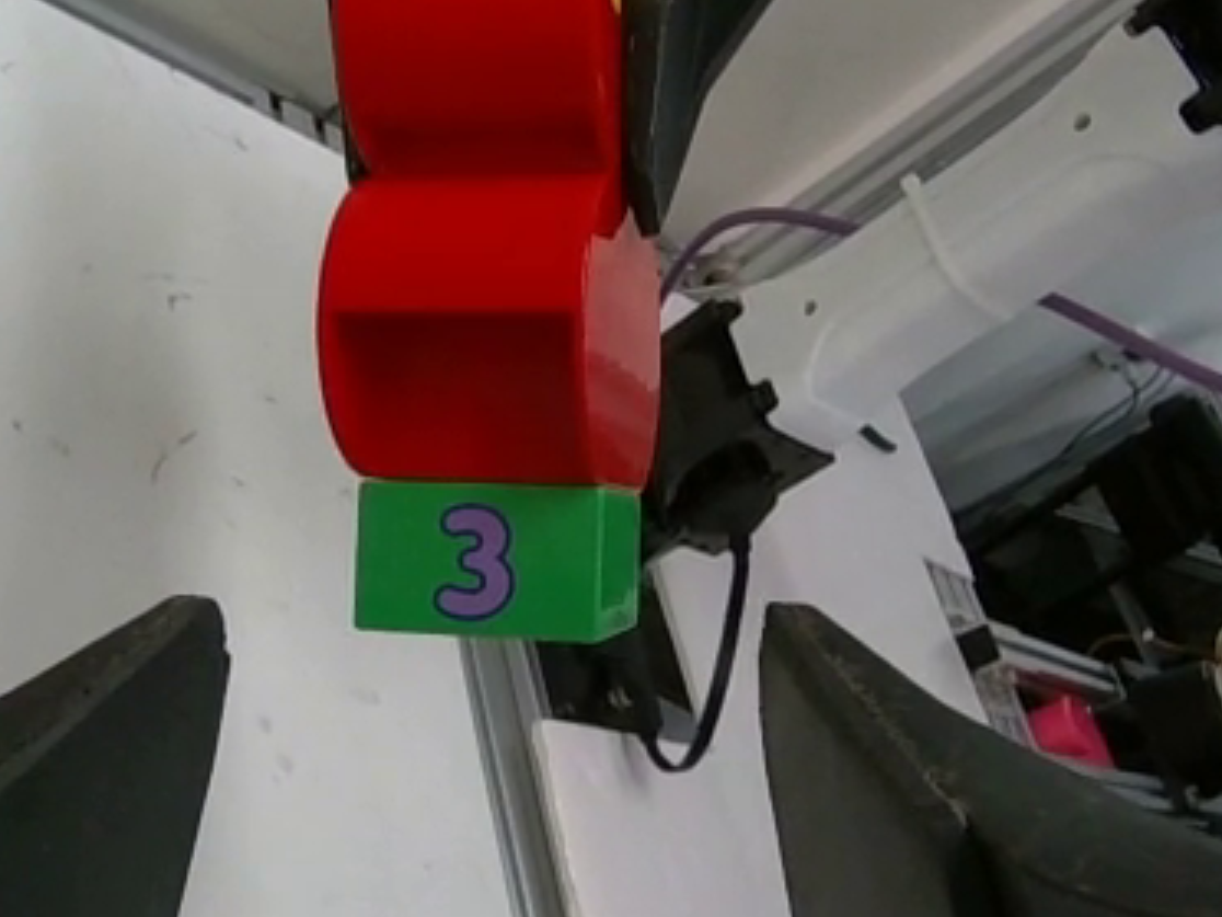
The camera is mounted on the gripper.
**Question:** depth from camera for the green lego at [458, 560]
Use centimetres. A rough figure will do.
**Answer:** The depth is 16 cm.

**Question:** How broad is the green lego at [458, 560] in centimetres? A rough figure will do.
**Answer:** 2 cm

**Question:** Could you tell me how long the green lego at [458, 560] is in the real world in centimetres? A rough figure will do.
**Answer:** About 4 cm.

